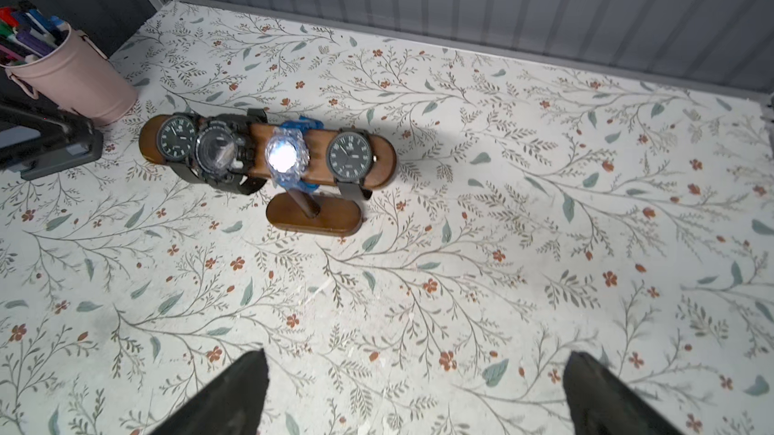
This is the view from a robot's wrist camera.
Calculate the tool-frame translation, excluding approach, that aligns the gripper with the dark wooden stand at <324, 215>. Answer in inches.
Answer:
Move 5.0 inches left and 4.5 inches down.
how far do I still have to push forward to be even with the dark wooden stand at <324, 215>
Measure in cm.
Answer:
The dark wooden stand at <324, 215>: 28.2 centimetres.
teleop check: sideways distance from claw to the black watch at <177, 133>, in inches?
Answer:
Something like 8.9 inches left.
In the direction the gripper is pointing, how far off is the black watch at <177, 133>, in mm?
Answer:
Estimated 215 millimetres.
